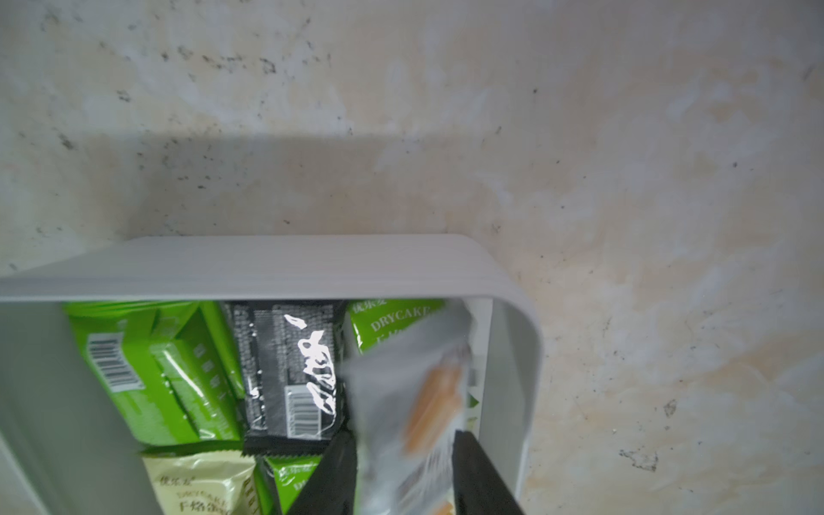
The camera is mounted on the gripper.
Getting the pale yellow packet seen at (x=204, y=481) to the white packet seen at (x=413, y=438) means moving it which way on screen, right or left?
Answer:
right
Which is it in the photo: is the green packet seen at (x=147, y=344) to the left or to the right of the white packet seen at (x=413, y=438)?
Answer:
left
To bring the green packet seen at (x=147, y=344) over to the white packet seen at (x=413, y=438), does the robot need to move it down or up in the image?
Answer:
down
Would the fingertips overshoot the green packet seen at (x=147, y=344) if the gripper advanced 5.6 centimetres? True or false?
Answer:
true
